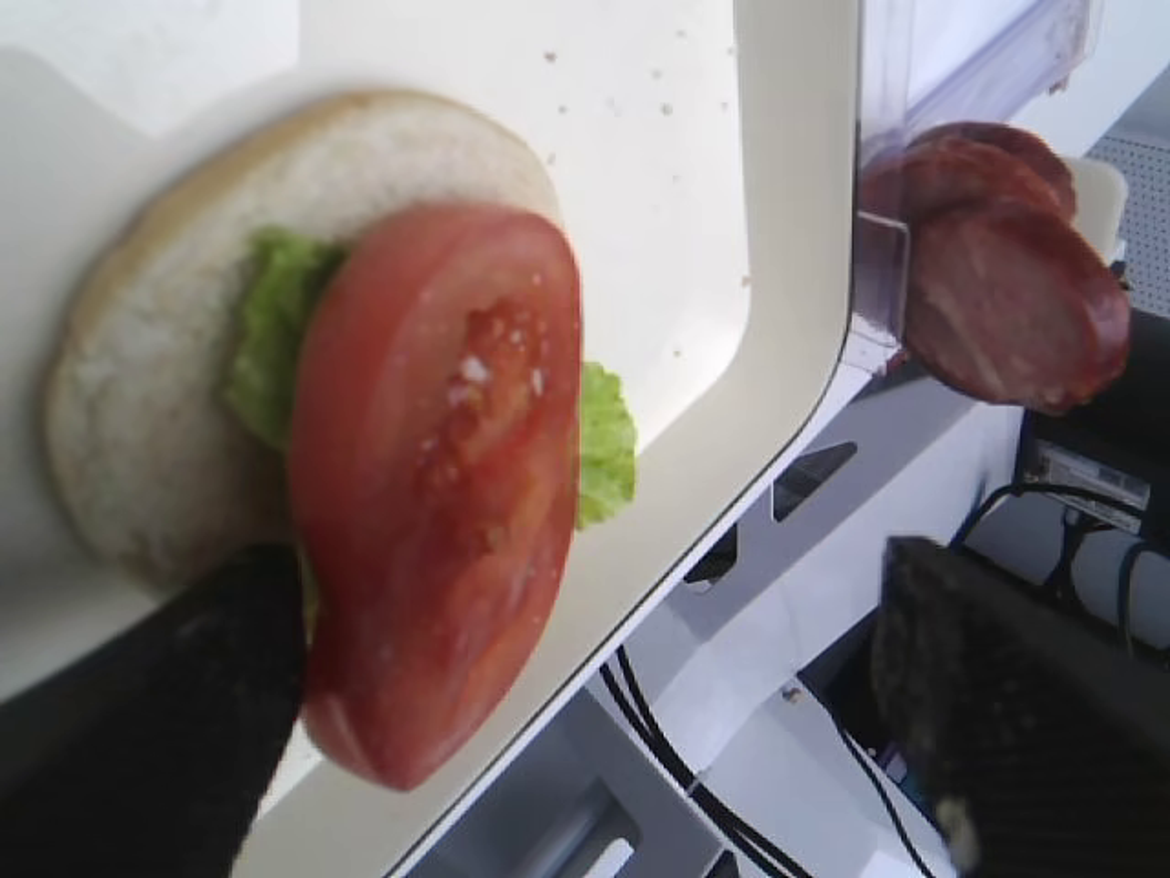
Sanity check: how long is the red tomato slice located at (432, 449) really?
8.0 cm
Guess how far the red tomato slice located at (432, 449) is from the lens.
11.5 cm
